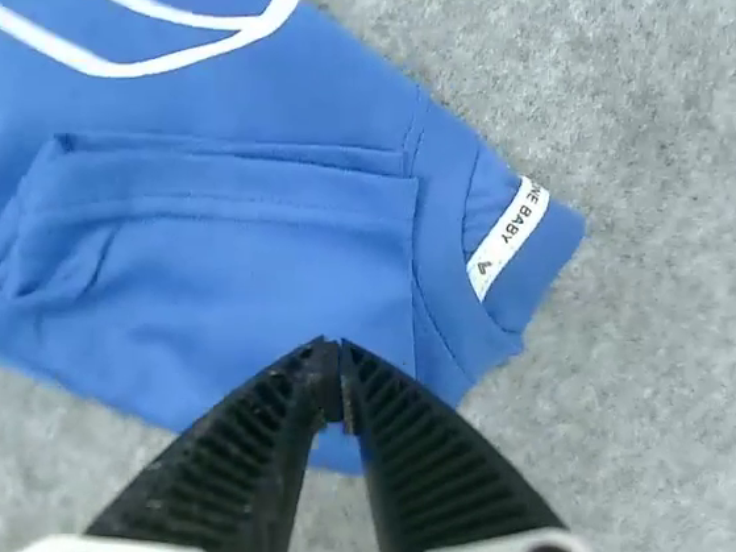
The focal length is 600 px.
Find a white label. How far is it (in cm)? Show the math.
Pixel: (520, 219)
Edges: (473, 288), (539, 186)
Apparent span = √((539 - 473)² + (288 - 186)²) = 121 px
Real span ≈ 3.7 cm
Depth = focal length × real span / apparent span = 600 × 3.7 / 121 = 18.3 cm
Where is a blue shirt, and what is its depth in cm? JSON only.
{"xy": [195, 183], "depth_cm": 17.3}
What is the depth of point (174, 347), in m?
0.180
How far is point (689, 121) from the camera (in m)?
0.217
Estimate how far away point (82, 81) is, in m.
0.165
